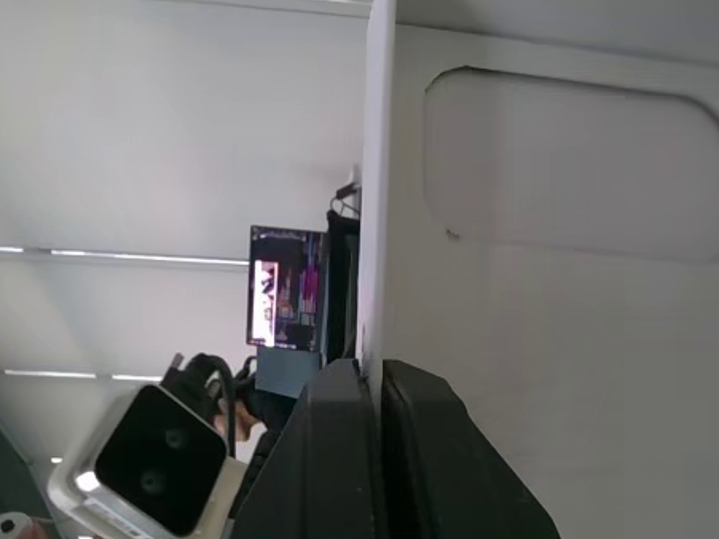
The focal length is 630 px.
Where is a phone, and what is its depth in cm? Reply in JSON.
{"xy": [161, 460], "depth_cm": 21.2}
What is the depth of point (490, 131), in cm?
13.9
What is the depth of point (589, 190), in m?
0.142
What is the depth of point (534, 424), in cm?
12.3
